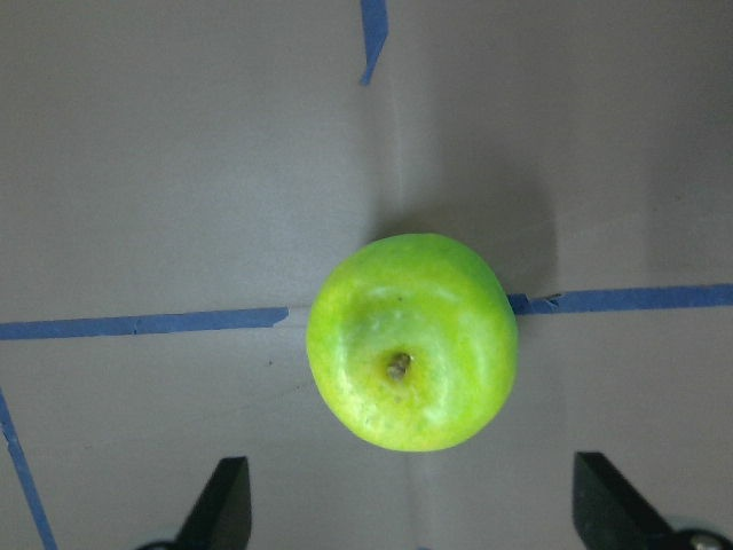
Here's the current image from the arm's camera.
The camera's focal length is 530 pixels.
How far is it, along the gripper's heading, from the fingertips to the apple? 1.0 in from the fingertips.
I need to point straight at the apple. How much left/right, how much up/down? I'd say 0.1 in to the right and 1.4 in up.
